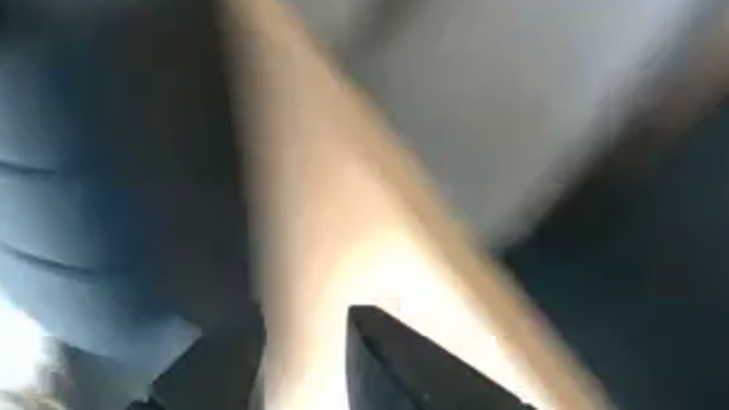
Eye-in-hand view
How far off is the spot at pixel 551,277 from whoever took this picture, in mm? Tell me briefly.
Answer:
289mm, roughly.
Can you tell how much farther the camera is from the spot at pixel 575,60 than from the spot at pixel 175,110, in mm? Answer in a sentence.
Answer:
Depth difference is 134mm.
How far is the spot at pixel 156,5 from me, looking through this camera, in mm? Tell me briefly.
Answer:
Approximately 124mm.
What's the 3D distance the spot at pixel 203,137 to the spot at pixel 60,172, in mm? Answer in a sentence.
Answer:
That's roughly 27mm.
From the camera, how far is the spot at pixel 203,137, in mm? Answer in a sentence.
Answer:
Its depth is about 139mm.
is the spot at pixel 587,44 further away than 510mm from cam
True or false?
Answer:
False
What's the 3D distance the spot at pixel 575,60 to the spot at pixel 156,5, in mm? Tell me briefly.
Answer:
About 176mm.
